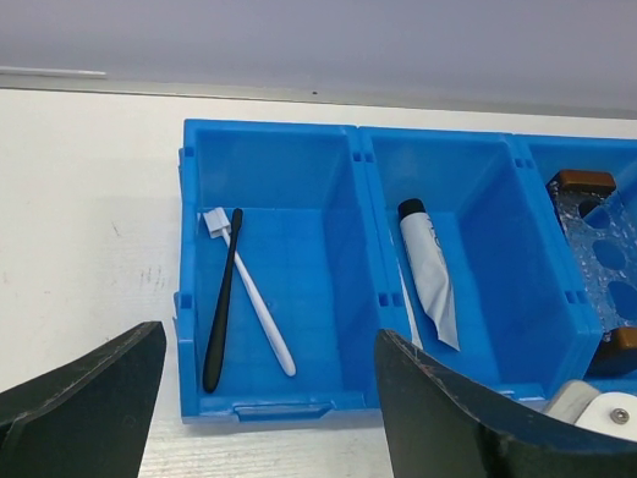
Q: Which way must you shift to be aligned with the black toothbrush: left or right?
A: left
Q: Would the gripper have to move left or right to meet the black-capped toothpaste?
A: right
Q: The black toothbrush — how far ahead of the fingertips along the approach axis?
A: 17.3 centimetres
